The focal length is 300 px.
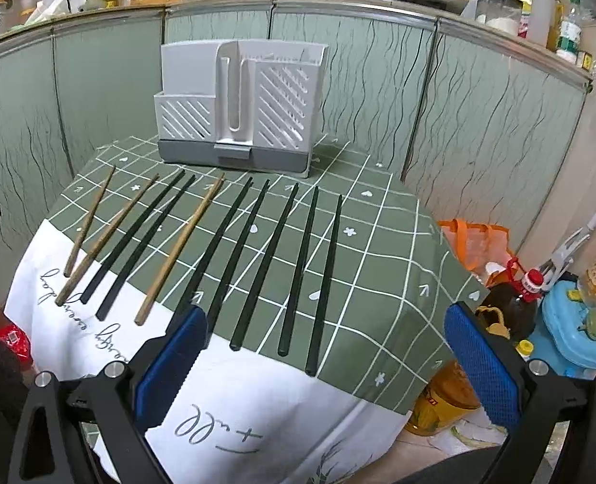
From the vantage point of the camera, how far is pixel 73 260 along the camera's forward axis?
25.4cm

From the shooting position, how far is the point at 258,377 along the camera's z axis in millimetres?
197

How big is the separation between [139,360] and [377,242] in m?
0.278

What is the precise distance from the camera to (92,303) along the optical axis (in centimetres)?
22.3

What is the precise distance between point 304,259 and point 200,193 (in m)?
0.171

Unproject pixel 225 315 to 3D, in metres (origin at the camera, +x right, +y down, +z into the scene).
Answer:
(-0.061, 0.061, 0.235)

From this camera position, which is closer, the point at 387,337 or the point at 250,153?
the point at 387,337

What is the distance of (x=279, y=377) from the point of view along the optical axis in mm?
198

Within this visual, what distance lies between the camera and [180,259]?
27.7 cm

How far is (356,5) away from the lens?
1.817 ft

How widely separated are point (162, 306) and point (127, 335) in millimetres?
42

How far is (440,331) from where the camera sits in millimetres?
285

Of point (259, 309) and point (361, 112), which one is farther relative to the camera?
point (361, 112)

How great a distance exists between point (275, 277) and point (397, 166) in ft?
2.083

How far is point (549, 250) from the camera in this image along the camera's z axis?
1.844 ft

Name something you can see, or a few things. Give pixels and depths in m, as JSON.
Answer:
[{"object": "tablecloth", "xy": [366, 228], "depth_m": 0.335}]

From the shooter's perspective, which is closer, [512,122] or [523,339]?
[523,339]

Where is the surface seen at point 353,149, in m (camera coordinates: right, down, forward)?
(0.099, -0.168, 0.510)
